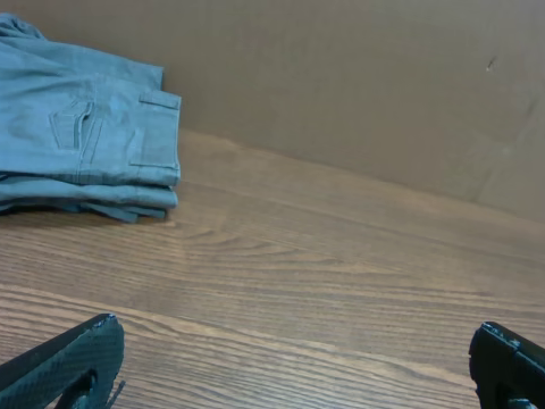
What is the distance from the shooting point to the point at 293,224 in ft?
1.464

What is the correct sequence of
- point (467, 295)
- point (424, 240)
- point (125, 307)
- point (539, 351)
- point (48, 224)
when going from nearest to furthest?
point (539, 351) → point (125, 307) → point (48, 224) → point (467, 295) → point (424, 240)

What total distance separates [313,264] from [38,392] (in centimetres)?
33.5

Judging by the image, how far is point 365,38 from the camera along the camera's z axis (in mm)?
513

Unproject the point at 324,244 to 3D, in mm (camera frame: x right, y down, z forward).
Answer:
(61, 47, 426)

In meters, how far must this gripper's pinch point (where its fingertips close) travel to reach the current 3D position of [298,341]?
0.222

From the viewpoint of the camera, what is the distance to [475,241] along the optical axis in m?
0.518

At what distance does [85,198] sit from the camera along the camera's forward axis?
34.4 centimetres

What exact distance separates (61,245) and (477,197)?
24.71 inches

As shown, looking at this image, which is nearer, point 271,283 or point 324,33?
point 271,283

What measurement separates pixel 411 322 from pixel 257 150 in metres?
0.362

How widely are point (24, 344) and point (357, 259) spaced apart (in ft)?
1.012

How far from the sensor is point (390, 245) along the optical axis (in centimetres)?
45.6

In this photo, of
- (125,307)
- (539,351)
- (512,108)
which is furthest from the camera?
(512,108)

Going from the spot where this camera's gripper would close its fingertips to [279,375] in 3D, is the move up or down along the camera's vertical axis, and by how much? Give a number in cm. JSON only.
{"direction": "down", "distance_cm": 9.3}

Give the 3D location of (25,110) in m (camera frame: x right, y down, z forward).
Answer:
(-0.258, -0.098, 0.404)

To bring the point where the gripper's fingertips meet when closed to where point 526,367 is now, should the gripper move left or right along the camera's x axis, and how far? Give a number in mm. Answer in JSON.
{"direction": "right", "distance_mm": 45}

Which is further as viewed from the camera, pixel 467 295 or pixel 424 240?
pixel 424 240

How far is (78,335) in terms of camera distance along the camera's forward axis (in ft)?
0.267

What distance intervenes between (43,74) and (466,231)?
615 millimetres

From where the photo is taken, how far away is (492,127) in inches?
22.26

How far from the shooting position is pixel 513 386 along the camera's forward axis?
7.5 cm

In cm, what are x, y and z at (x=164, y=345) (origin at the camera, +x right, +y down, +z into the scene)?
(-7.8, 10.3, 27.3)

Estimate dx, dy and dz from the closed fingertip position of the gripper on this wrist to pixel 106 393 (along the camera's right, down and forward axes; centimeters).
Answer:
(-4.6, 1.2, -0.4)

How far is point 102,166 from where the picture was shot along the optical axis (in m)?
0.351

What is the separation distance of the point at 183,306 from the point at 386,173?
17.13 inches

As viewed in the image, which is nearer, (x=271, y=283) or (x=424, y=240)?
(x=271, y=283)
